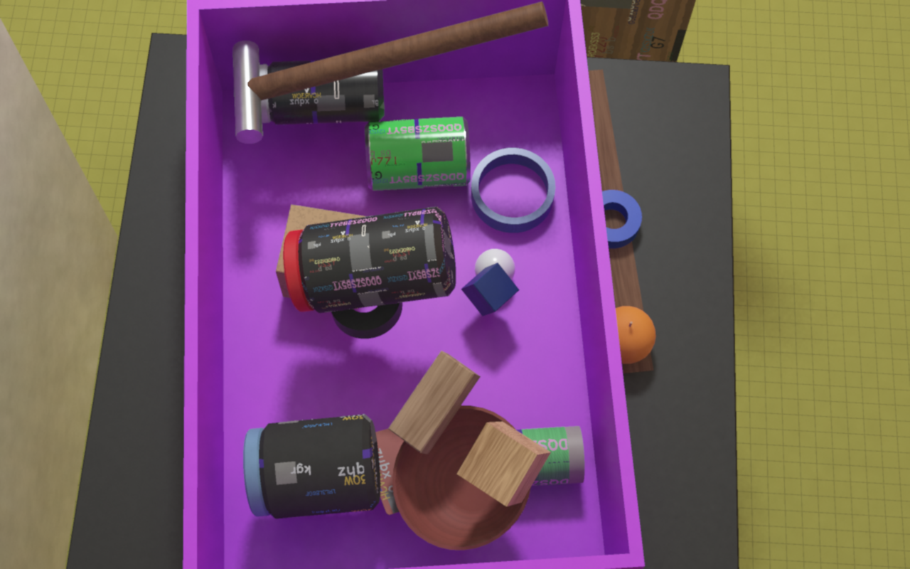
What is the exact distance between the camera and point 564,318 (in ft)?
4.805

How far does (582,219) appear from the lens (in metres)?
1.399

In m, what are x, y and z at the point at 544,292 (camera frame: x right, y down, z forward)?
(0.096, 0.009, 1.475)

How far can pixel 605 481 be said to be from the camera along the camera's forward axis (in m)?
1.339

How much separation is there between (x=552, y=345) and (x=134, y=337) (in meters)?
0.440

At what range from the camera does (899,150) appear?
226.3 centimetres

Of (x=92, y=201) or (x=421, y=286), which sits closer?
(x=421, y=286)

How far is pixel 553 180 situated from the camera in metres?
1.498

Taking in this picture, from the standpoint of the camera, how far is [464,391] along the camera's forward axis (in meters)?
1.295

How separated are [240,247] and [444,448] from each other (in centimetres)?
33.0

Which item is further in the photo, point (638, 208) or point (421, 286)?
point (638, 208)

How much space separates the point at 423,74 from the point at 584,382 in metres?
0.396

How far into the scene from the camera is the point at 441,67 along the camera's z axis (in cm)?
154.4

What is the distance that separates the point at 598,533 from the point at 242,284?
455 mm

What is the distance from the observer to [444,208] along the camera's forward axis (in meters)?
1.510

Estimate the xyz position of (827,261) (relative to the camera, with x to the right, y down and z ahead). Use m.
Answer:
(0.589, -0.037, 2.189)

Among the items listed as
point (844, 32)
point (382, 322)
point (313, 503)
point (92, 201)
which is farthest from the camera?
point (844, 32)
